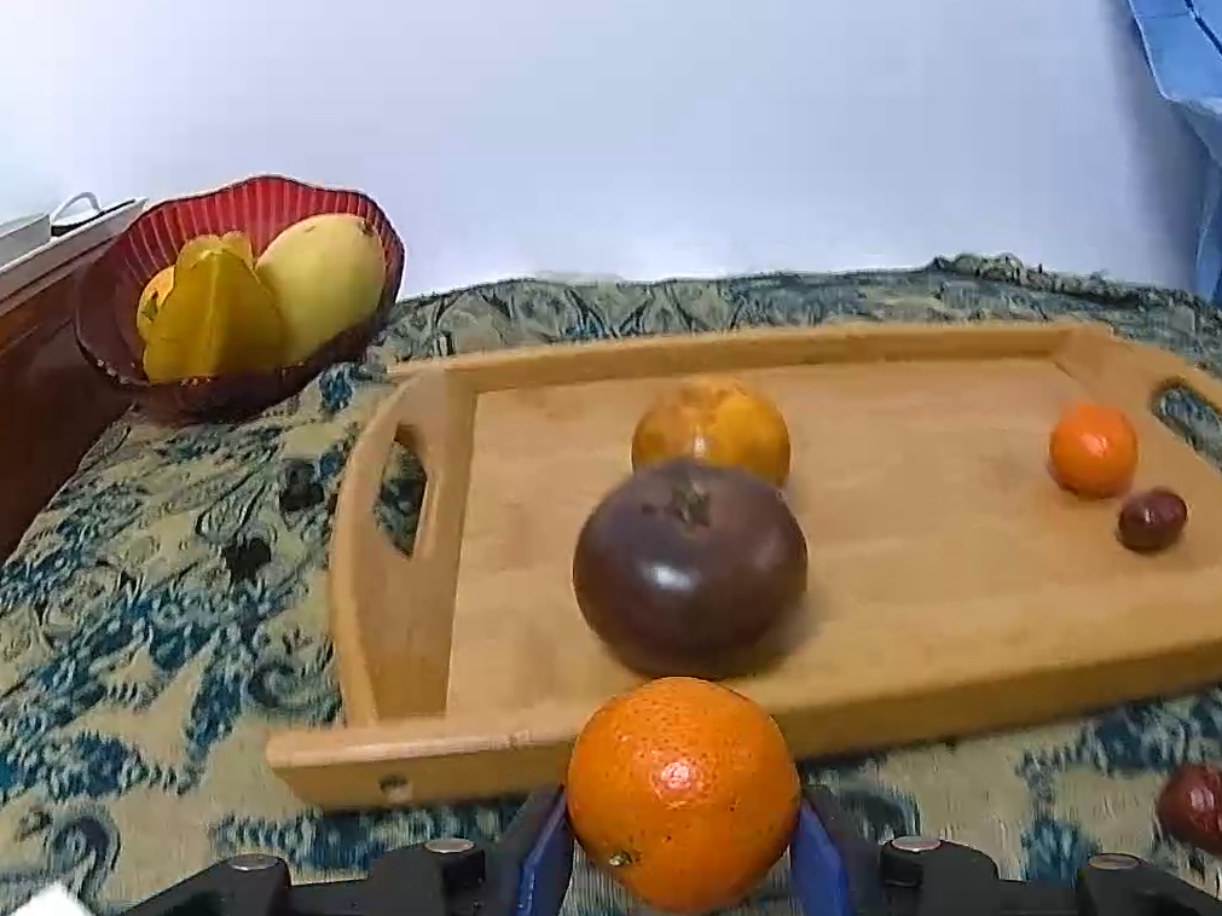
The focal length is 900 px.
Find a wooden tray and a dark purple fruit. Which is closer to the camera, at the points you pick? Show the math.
Wooden tray: at (969, 596), depth ≈ 28.2 cm
Dark purple fruit: at (688, 563), depth ≈ 23.2 cm
Compare the depths: 23.2 < 28.2
Answer: dark purple fruit
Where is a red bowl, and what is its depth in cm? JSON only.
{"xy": [265, 203], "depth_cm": 55.7}
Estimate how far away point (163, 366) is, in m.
0.436
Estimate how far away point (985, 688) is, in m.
0.228
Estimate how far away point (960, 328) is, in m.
0.435
